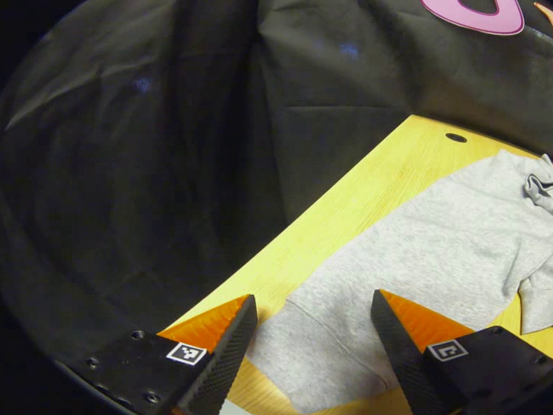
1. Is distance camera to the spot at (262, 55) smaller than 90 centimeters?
Yes.
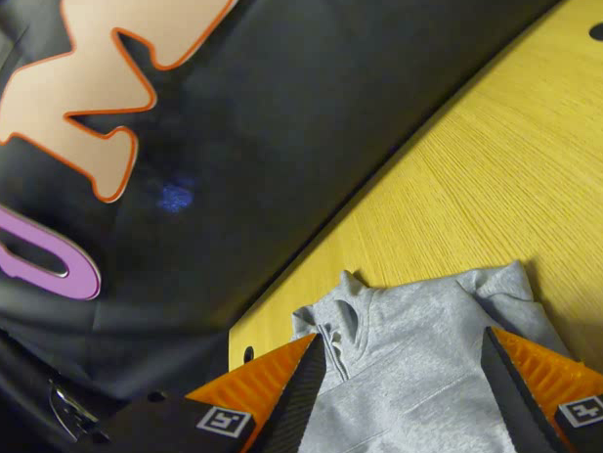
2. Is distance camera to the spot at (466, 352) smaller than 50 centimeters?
Yes.
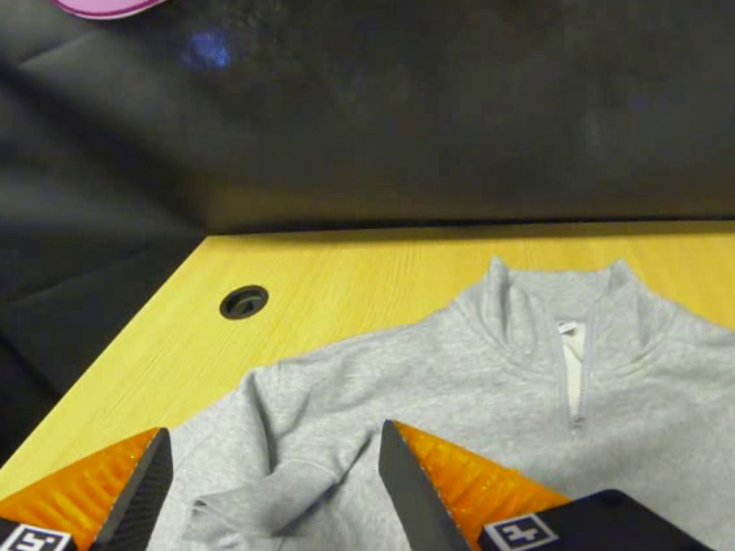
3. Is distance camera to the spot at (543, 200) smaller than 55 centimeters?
Yes.
